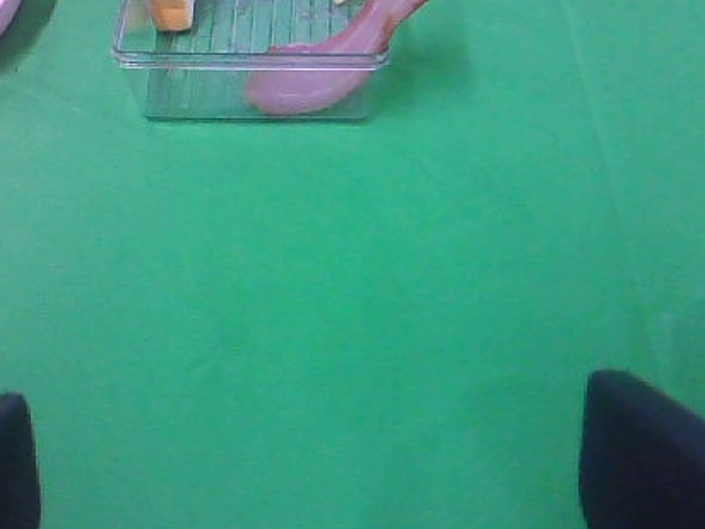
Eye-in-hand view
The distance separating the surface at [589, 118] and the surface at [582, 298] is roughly 11 cm.
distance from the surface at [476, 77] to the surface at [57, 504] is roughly 29 cm
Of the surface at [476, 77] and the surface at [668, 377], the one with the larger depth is the surface at [476, 77].
